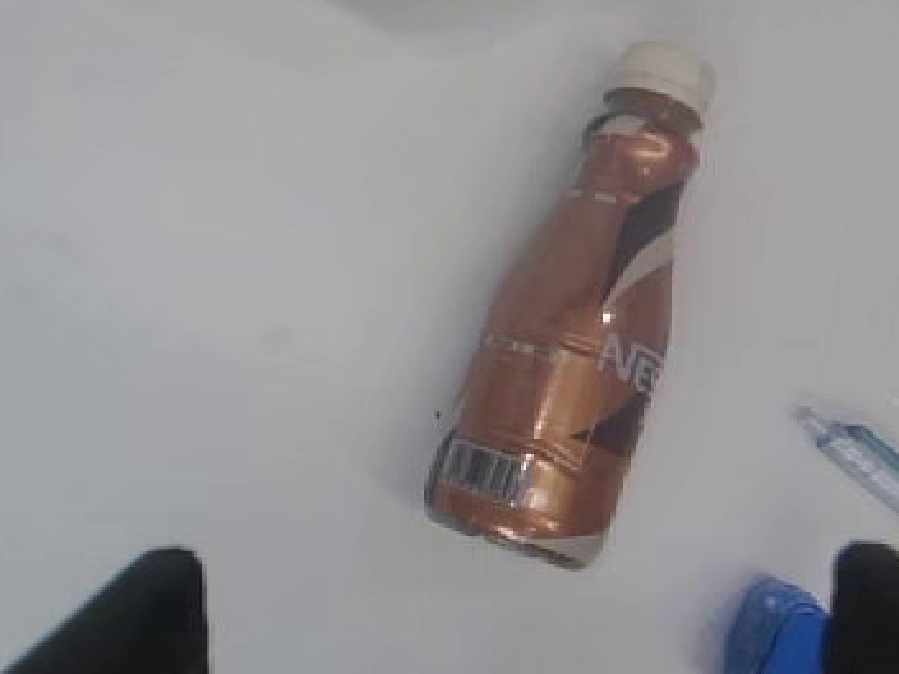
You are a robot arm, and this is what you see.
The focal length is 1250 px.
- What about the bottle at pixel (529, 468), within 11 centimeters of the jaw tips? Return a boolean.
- False
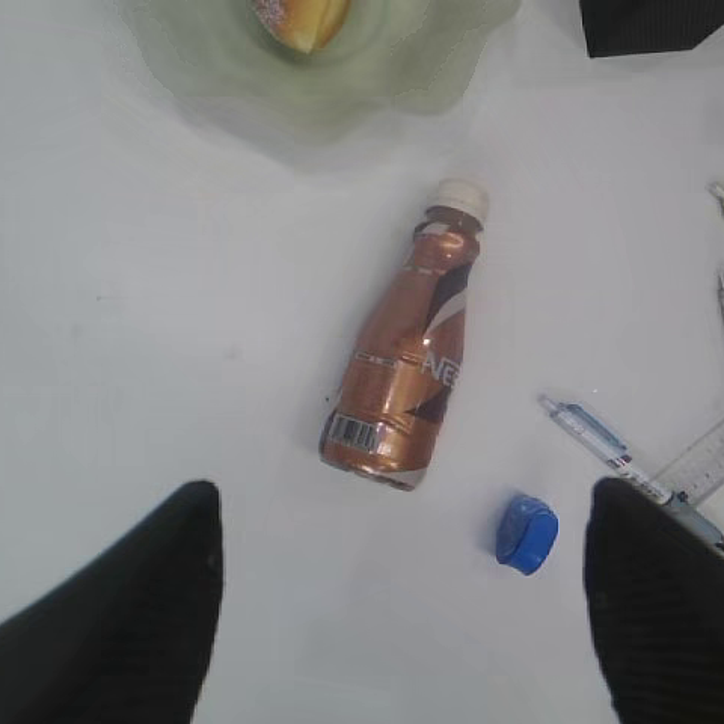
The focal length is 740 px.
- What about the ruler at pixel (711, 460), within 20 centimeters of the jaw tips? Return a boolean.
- False
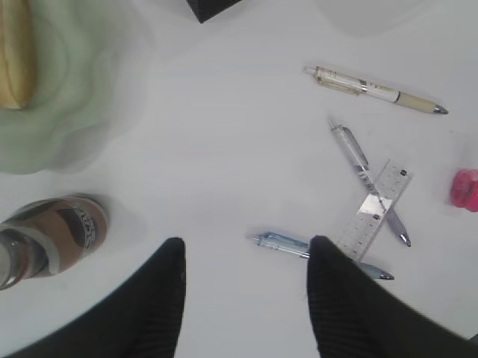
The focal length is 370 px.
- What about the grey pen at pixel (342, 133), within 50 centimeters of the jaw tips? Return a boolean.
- True
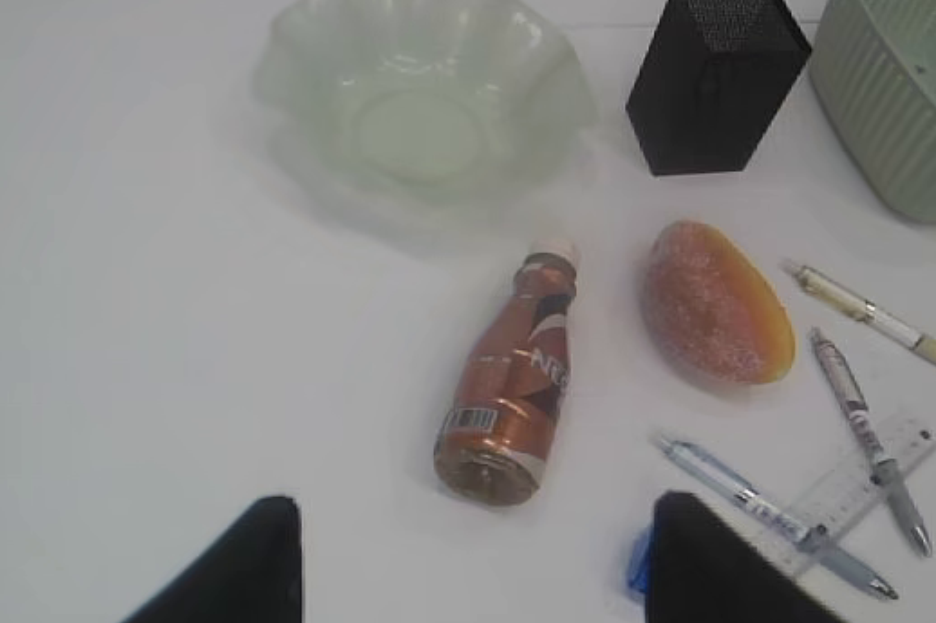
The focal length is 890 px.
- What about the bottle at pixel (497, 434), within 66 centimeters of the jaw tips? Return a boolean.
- True
